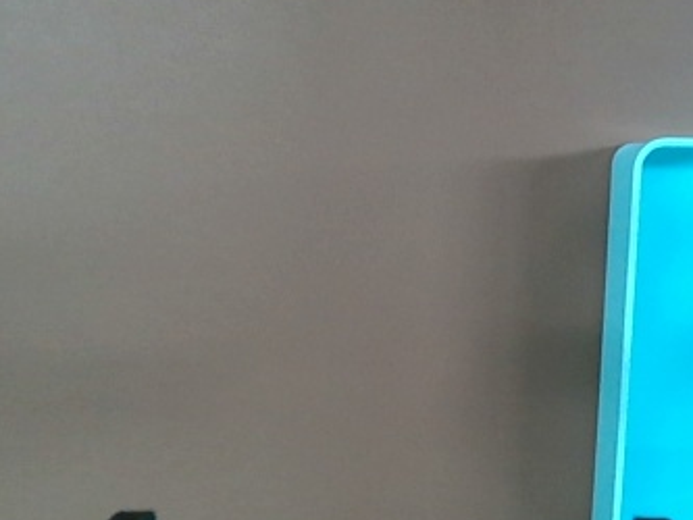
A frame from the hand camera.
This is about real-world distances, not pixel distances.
How far do you reckon the spot at pixel (x=111, y=496) is from the spot at pixel (x=346, y=50)?
Answer:
Approximately 32.6 centimeters.
camera distance: the spot at pixel (x=346, y=50) less than the spot at pixel (x=111, y=496)?
Answer:
Yes.
From where this photo was taken, how far away is the spot at pixel (x=408, y=7)?
Answer:
Approximately 46.5 centimeters.
i need the depth for the spot at pixel (x=394, y=198)
Answer:
Approximately 48.9 centimeters.
Tell me how far into the scene the spot at pixel (x=138, y=196) sits, measured from the camera.
Answer:
Approximately 50.9 centimeters.
Estimate, in the real 3D scene, the distance from the spot at pixel (x=361, y=190) to the spot at pixel (x=138, y=196).
Answer:
Approximately 13.6 centimeters.
Range to the spot at pixel (x=691, y=73)?
Answer:
Approximately 45.1 centimeters.
